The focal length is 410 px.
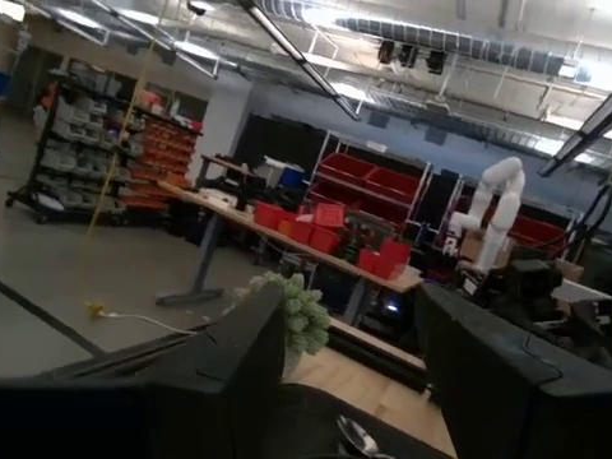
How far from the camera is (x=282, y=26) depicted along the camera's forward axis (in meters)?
4.557

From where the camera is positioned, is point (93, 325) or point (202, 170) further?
point (202, 170)

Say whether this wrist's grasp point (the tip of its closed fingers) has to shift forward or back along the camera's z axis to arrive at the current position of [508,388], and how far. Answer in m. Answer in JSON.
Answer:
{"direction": "back", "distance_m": 0.045}

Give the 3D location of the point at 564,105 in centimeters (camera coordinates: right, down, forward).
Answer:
(246.8, -118.9, 383.4)

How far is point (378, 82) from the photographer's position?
4834mm

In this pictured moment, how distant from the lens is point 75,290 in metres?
2.806

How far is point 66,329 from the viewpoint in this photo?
2304 millimetres

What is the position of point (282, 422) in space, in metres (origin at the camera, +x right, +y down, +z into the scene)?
(-0.028, 0.233, 0.496)

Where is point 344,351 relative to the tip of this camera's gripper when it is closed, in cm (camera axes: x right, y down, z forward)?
(6.1, 21.4, 68.1)

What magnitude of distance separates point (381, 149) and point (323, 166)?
0.768 meters

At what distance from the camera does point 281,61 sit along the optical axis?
5.192m

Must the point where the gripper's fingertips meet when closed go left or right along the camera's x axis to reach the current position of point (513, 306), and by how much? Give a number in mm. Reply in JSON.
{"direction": "right", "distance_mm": 280}

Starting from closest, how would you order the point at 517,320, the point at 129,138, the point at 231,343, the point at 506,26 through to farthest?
the point at 231,343
the point at 517,320
the point at 506,26
the point at 129,138

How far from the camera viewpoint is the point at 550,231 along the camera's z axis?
438.7 centimetres

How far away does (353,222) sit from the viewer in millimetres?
2577

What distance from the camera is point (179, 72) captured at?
559.7cm

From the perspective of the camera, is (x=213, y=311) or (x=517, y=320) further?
(x=213, y=311)

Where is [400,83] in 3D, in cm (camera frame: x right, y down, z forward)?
(105.9, -162.4, 456.1)

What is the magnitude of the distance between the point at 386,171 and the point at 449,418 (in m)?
5.128

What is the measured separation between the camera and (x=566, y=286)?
211.8 cm

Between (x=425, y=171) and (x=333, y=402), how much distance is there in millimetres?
4691

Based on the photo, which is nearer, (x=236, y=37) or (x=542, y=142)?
(x=542, y=142)

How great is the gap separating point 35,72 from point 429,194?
510.1 cm

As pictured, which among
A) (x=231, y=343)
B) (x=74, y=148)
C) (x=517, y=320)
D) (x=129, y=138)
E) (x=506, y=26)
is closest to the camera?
(x=231, y=343)

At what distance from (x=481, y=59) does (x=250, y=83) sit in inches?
121.80

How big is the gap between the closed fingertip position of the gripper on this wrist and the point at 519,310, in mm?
536

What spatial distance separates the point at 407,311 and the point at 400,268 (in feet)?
4.871
